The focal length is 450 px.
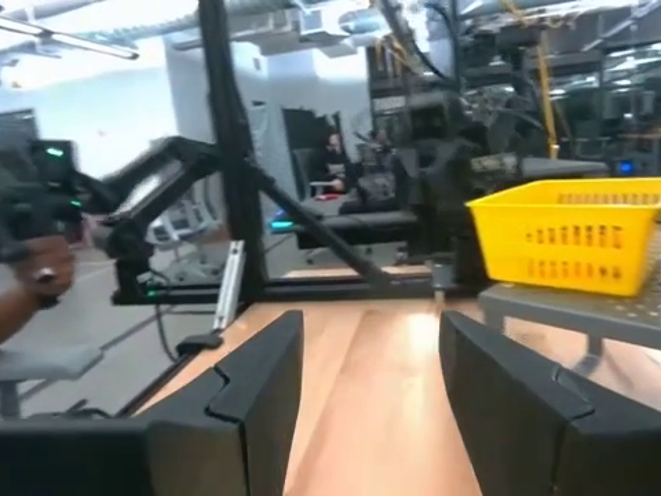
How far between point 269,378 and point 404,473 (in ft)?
1.012

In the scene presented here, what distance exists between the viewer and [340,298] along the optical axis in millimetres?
735

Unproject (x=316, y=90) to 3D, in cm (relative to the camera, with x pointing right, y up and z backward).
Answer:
(-12.2, 136.0, -387.0)

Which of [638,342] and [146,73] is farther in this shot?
[146,73]

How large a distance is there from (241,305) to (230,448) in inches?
27.73

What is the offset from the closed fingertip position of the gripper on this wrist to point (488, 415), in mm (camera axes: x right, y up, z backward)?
(16, -11, 29)

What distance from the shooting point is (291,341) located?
88 mm

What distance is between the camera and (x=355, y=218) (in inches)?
43.56

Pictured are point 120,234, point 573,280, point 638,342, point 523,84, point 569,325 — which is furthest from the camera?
point 523,84

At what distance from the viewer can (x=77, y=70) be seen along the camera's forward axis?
12.607 ft

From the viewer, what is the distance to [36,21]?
360.7 centimetres

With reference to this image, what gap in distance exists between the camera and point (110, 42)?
149.06 inches

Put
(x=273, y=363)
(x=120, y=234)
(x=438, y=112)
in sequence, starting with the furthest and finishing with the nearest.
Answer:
1. (x=120, y=234)
2. (x=438, y=112)
3. (x=273, y=363)

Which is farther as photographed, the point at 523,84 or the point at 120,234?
the point at 523,84

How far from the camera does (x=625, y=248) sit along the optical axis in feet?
0.833

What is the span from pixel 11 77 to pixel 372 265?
4.449 meters

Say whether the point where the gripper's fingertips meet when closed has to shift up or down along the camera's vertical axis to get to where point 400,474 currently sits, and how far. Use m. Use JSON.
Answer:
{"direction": "down", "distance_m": 0.151}

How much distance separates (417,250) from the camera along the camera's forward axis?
107.1 cm

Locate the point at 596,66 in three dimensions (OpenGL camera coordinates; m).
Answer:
(2.304, 1.564, -3.804)

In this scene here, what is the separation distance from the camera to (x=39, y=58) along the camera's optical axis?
3.830 metres

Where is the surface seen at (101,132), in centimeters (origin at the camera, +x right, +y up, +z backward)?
(-199.2, 100.0, -390.8)

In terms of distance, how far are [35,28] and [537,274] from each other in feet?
14.816

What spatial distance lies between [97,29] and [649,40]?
181.04 inches

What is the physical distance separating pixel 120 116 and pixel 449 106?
4040 millimetres

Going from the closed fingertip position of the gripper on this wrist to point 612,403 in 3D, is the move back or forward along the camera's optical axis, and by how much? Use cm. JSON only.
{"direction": "back", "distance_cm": 4.7}

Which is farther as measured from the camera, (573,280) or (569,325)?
(573,280)

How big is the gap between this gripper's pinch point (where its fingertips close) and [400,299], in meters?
0.599
